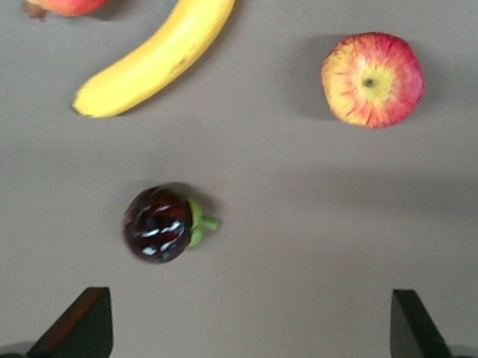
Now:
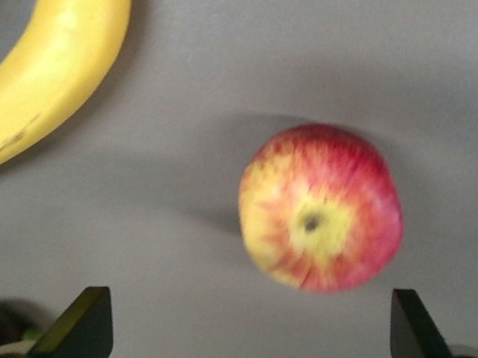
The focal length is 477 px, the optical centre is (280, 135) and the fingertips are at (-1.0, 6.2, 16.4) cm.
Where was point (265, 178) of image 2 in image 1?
[339, 58]
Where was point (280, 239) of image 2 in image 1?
[351, 93]
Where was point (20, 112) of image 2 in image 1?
[183, 44]
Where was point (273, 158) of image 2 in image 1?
[342, 47]
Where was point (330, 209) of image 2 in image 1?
[379, 72]
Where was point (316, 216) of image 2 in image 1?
[372, 77]
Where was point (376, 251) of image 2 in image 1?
[409, 93]
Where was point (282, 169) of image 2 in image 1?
[348, 52]
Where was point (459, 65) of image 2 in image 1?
out of view
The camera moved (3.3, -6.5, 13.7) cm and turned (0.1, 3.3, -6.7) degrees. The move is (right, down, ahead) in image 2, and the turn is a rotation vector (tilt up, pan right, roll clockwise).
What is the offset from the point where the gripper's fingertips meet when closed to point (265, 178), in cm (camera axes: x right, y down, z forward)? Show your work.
In image 1: (339, 58)
Lens distortion: small
Without the rotation = (339, 58) rotated by (-0.1, -3.3, 6.7) degrees = (320, 65)
Shift in y = 65 - 178 = -113 px
Pixels from centre = 65 - 135 = -70 px
Depth = (focal length * move down - pixels from centre * move ahead) / shift = (477 * (-6.5) - (-70) * 13.7) / (-113) = (-3100.5 - (-959)) / (-113) = -2141.5 / (-113) = 19.0 cm
Right of the camera = (x - centre x) * depth / focal length = (265 - 280) * 19.0 / 477 = -0.6 cm
Down from the camera = (y - centre y) * depth / focal length = (178 - 135) * 19.0 / 477 = 1.7 cm
Offset = (right, down, depth) - fingertips = (-0.6, 1.7, 19.0) - (-1.0, 6.2, 16.4) = (0.4, -4.5, 2.6) cm
Would the fingertips close on that exact spot? no
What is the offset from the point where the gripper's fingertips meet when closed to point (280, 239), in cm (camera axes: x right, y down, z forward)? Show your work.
In image 1: (351, 93)
Lens distortion: small
Without the rotation = (351, 93) rotated by (-0.1, -3.3, 6.7) degrees = (328, 101)
Shift in y = 101 - 239 = -138 px
Pixels from centre = 101 - 135 = -34 px
Depth = (focal length * move down - pixels from centre * move ahead) / shift = (477 * (-6.5) - (-34) * 13.7) / (-138) = (-3100.5 - (-465.8)) / (-138) = -2634.7 / (-138) = 19.1 cm
Right of the camera = (x - centre x) * depth / focal length = (280 - 280) * 19.1 / 477 = 0.0 cm
Down from the camera = (y - centre y) * depth / focal length = (239 - 135) * 19.1 / 477 = 4.2 cm
Offset = (right, down, depth) - fingertips = (0.0, 4.2, 19.1) - (-1.0, 6.2, 16.4) = (1.0, -2.0, 2.7) cm
Would the fingertips close on that exact spot? no
